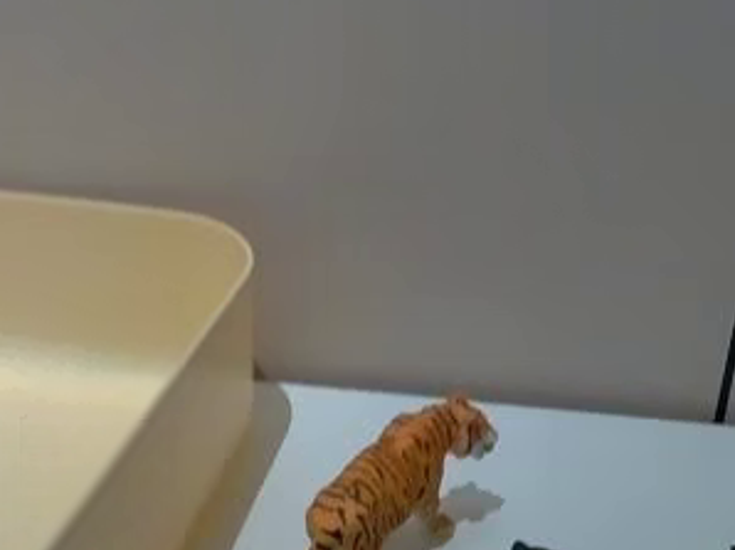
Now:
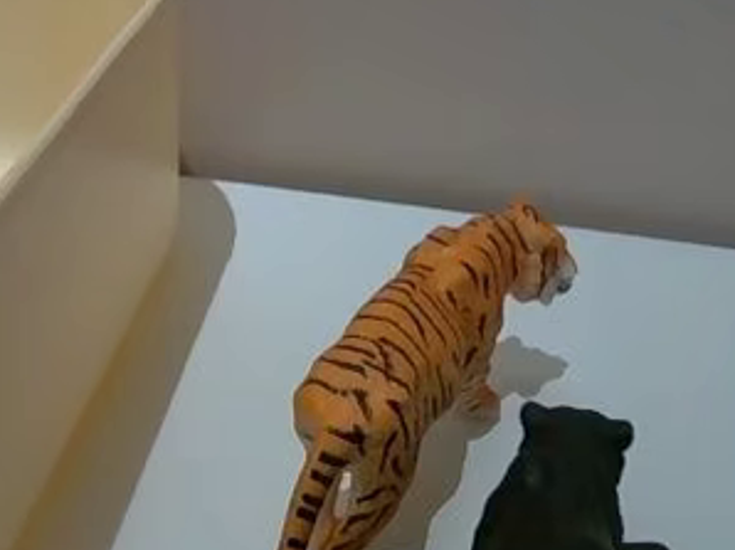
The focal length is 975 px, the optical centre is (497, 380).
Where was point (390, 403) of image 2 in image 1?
[358, 516]
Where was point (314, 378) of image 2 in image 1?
[317, 502]
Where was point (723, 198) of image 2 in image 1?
[631, 382]
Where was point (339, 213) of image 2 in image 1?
[362, 401]
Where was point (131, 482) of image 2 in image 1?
out of view
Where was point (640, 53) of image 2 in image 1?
[557, 289]
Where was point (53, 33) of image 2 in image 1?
[178, 295]
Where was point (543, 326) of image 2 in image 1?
[494, 475]
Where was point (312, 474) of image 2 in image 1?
out of view
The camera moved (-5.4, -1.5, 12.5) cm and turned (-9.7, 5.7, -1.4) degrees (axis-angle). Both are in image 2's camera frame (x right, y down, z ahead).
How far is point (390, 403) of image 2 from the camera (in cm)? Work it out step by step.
Match in image 1: (358, 516)
Lens distortion: small
With the camera's turn undone = (358, 516) rotated by (9.7, -5.7, 1.4) degrees = (257, 346)
Disparity in x = 257 - 390 = -133 px
Pixels from centre = 257 - 497 = -240 px
Depth = (focal length * move right - pixels from centre * move ahead) / disparity = (975 * (-5.4) - (-240) * 12.5) / (-133) = (-5265 - (-3000)) / (-133) = -2265 / (-133) = 17.0 cm
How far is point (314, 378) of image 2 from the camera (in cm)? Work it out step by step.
Match in image 1: (317, 502)
Lens distortion: small
With the camera's turn undone = (317, 502) rotated by (9.7, -5.7, 1.4) degrees = (215, 331)
Disparity in x = 215 - 314 = -99 px
Pixels from centre = 215 - 497 = -282 px
Depth = (focal length * move right - pixels from centre * move ahead) / disparity = (975 * (-5.4) - (-282) * 12.5) / (-99) = (-5265 - (-3525)) / (-99) = -1740 / (-99) = 17.6 cm
